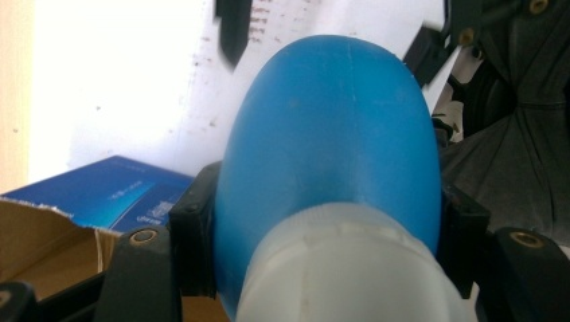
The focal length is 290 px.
Prompt: does the spot at (272,74) sit further than 5 cm away from the lens
Response: yes

Prompt: Distance of the spot at (153,145) from the lens (centimeters)?
Response: 39.6 cm

Prompt: I'm trying to tell which is farther from the camera, the spot at (416,227) or the spot at (260,59).
Response: the spot at (260,59)

